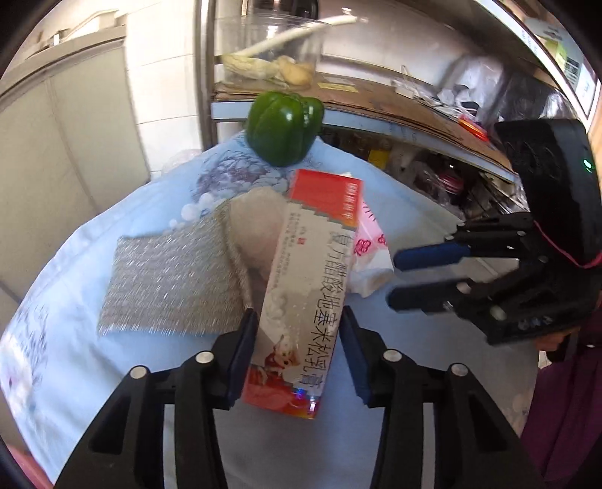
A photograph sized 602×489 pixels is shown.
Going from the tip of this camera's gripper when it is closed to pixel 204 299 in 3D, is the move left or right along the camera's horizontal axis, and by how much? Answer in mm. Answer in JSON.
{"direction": "left", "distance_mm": 62}

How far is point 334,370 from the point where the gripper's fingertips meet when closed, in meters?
0.046

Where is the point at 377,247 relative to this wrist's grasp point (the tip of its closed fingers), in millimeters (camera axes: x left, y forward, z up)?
(-51, 14, 40)

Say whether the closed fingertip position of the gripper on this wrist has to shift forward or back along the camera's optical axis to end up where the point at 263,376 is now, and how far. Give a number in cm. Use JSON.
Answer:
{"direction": "back", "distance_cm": 2.7}

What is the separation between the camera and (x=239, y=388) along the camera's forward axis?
0.245 feet

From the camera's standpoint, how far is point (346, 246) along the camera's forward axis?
4.62 inches

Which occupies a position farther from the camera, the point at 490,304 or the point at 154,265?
the point at 154,265

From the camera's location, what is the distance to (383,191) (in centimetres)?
25.1

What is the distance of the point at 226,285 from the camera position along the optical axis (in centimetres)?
14.3

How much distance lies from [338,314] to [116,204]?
9.23 inches

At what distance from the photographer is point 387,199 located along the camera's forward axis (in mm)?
245

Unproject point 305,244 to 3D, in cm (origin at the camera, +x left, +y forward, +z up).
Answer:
(-0.3, 11.9, 0.6)

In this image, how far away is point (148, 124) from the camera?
666 millimetres

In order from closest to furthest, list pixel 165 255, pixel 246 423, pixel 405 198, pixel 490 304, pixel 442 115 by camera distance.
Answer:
pixel 490 304 → pixel 246 423 → pixel 165 255 → pixel 405 198 → pixel 442 115

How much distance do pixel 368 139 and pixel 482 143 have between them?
36.6cm

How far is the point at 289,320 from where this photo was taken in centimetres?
11.0

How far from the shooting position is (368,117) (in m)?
0.357

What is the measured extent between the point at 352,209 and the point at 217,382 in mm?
104

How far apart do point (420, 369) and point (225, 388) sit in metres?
0.068

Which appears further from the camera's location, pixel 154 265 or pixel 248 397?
pixel 154 265

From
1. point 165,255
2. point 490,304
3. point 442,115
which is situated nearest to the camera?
point 490,304

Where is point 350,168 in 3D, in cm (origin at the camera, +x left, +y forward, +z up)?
(-6.4, 26.9, 10.8)

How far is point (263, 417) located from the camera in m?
0.113

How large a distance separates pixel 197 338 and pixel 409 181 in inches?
32.35

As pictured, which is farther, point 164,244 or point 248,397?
point 164,244

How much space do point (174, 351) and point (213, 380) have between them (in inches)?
3.22

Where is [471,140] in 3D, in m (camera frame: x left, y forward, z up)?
(-0.433, 0.410, 0.289)
